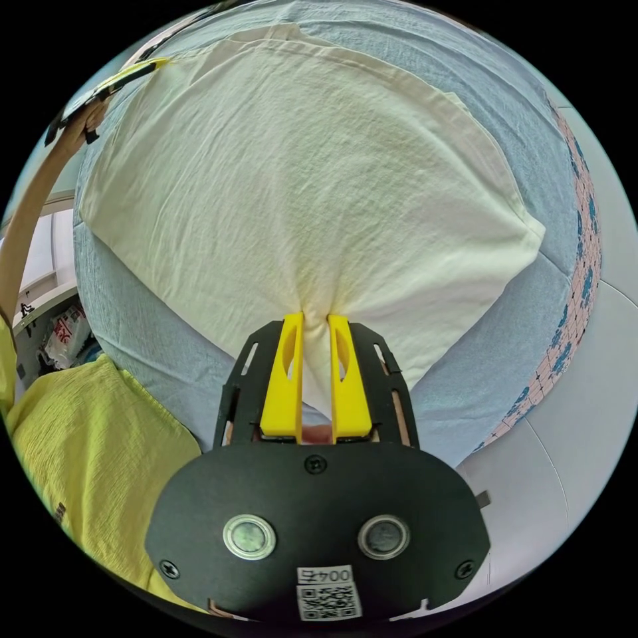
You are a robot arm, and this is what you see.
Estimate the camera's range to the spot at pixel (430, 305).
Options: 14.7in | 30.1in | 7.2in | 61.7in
7.2in
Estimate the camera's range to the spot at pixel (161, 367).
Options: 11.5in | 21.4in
11.5in
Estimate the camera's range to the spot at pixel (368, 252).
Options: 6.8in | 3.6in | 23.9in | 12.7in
6.8in
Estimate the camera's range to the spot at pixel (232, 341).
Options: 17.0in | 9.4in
9.4in
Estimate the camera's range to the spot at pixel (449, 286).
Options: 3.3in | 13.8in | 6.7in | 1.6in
6.7in
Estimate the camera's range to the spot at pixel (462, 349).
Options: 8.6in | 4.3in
8.6in
